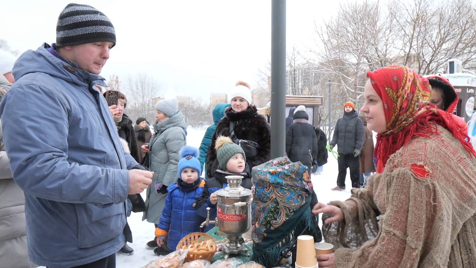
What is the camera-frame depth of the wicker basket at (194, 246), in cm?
181.7
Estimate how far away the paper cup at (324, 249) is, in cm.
146.5
